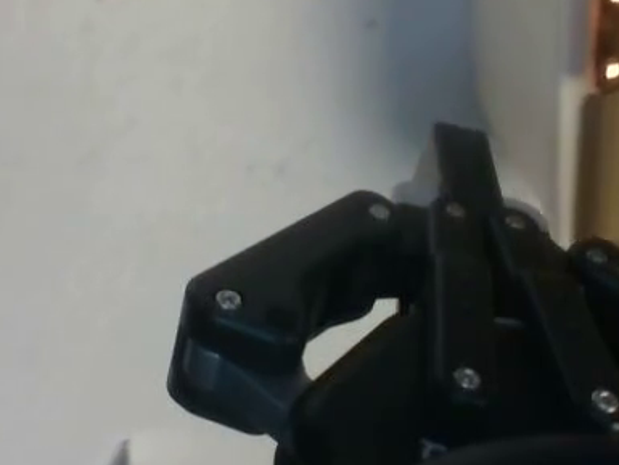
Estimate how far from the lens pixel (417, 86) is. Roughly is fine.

51 centimeters

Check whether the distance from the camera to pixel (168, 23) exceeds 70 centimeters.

no

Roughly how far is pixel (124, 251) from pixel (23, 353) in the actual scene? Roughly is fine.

9 centimeters

